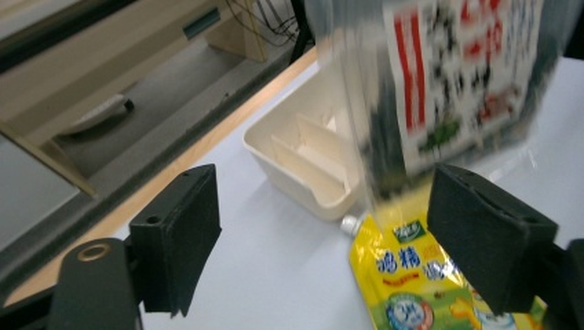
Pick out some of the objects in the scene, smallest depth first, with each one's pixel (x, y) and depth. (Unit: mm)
- yellow seasoning pouch: [405, 279], 300 mm
- beige plastic tray: [296, 143], 444 mm

